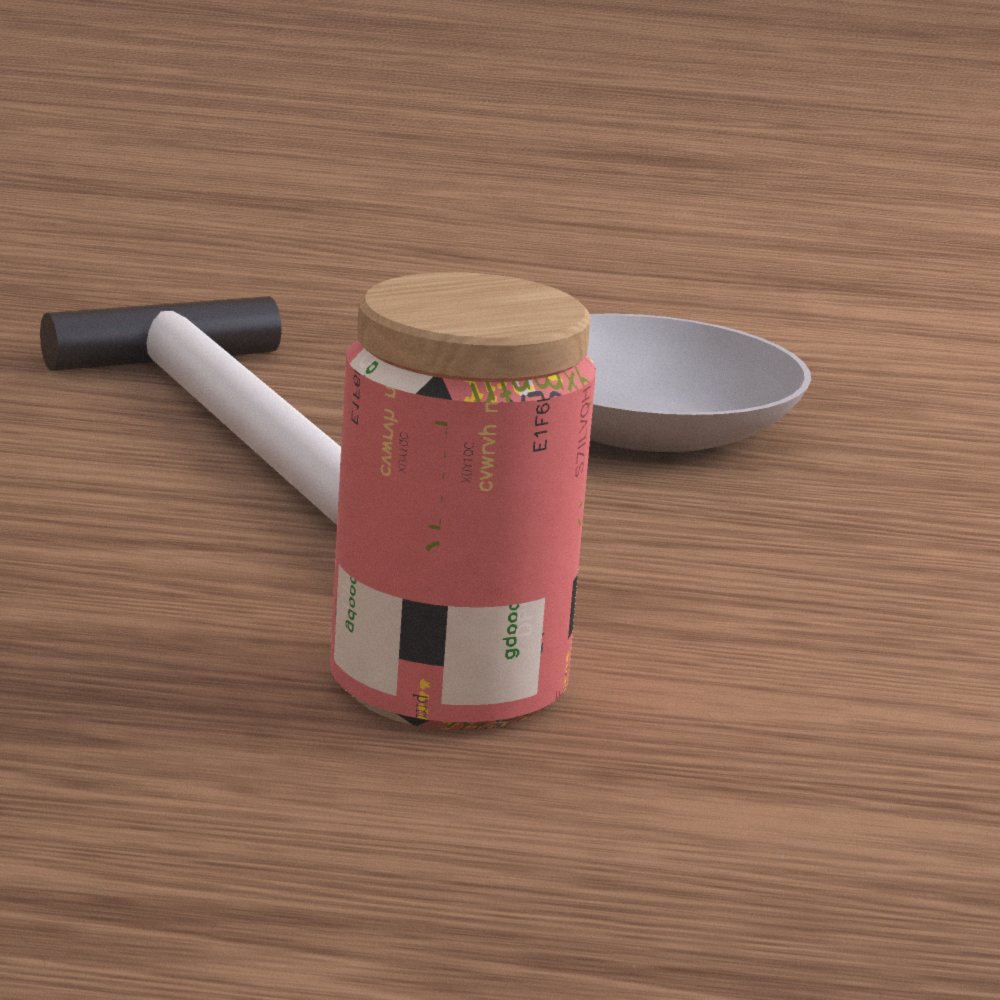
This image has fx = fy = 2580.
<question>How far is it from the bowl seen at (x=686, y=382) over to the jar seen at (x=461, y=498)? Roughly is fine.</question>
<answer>0.4 m</answer>
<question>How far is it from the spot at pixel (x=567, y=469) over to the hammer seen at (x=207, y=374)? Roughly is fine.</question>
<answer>0.3 m</answer>
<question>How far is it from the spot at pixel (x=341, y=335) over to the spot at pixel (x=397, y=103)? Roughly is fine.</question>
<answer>0.5 m</answer>
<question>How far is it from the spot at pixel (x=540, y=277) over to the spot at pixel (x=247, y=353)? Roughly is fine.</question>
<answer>0.2 m</answer>
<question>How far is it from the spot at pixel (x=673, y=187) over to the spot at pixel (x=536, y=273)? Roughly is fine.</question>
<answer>0.2 m</answer>
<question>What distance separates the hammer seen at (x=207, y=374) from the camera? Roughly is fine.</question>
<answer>1.1 m or so.</answer>
